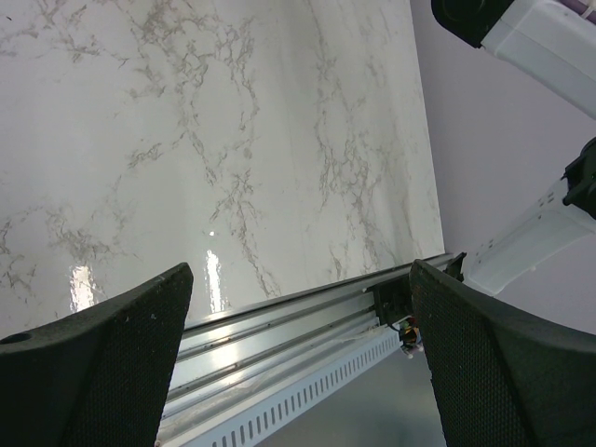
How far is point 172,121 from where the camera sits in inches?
13.72

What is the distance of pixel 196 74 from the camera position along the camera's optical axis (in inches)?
14.82

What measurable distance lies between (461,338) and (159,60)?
35.7 cm

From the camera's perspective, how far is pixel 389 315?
595 millimetres

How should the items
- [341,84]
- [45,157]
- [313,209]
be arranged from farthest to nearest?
[341,84], [313,209], [45,157]

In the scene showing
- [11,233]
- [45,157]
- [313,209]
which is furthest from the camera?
[313,209]

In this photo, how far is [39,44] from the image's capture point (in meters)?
0.270

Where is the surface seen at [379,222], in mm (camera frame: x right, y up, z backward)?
(132, 4, -634)

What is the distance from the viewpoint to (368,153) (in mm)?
635

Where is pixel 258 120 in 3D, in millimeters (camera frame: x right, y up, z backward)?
(-54, 125, -437)

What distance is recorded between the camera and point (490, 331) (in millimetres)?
86

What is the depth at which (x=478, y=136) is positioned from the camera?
0.845 metres

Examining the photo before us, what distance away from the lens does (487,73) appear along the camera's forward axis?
826 mm

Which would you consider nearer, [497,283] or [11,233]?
[11,233]

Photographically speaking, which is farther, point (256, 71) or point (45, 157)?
point (256, 71)

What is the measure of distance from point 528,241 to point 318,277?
26.7 centimetres

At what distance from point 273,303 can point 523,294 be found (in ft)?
2.092

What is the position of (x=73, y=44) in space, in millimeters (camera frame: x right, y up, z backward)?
(-183, 144, -287)

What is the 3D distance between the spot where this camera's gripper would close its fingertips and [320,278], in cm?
34.7

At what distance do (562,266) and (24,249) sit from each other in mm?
886

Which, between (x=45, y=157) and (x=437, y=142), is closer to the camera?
(x=45, y=157)

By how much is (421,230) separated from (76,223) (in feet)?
2.140

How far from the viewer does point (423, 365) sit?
690 mm

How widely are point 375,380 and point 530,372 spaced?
21.04 inches

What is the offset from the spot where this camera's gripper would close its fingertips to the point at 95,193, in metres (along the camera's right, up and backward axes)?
(-0.163, 0.043, -0.138)

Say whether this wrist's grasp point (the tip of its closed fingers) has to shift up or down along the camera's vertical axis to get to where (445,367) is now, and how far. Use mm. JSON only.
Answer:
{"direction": "down", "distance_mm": 26}

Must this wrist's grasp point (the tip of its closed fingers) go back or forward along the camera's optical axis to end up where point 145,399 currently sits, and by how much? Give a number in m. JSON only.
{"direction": "back", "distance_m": 0.042}
